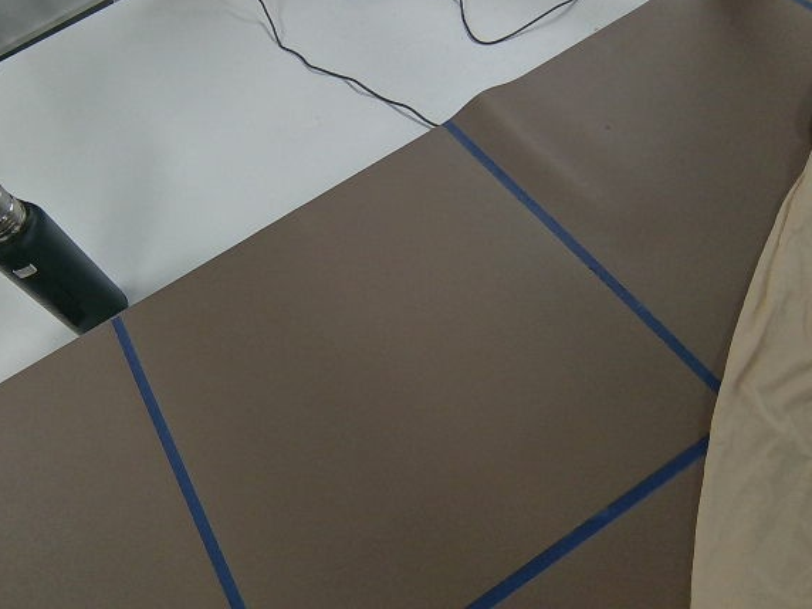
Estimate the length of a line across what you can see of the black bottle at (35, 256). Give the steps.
True span ≈ 6.5 cm
Edge pixels: (12, 280), (62, 231)
Span in the image = √((62 - 12)² + (280 - 231)²) = 70 px
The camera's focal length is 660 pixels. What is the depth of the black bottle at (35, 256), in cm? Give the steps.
Distance from the camera = focal length × true span / span in the image = 660 × 6.5 / 70 = 61.3 cm
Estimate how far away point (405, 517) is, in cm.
50.8
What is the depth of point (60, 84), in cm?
104.2
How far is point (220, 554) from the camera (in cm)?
51.9
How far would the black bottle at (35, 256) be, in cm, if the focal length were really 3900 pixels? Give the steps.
Distance from the camera = focal length × true span / span in the image = 3900 × 6.5 / 70 = 362.1 cm
